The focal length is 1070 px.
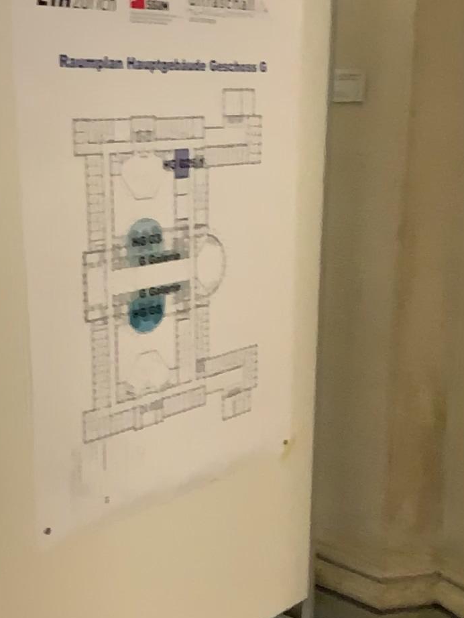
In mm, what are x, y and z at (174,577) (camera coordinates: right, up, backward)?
(-141, -663, -2596)

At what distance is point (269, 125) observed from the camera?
265 cm

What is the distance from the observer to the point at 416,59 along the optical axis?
9.38 ft

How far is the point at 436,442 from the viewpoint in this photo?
304cm

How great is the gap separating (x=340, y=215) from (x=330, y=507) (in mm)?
841

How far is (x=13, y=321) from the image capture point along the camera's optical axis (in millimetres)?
2103

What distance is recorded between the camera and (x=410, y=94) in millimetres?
2879

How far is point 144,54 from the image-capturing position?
7.47 ft

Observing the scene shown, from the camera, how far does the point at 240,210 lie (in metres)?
2.60

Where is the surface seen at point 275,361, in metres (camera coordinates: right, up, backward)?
(0.11, -0.14, -2.81)

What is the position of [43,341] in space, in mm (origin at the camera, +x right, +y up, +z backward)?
(-382, -65, -2158)

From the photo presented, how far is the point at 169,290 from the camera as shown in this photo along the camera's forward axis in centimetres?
243

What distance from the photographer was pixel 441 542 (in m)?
3.06
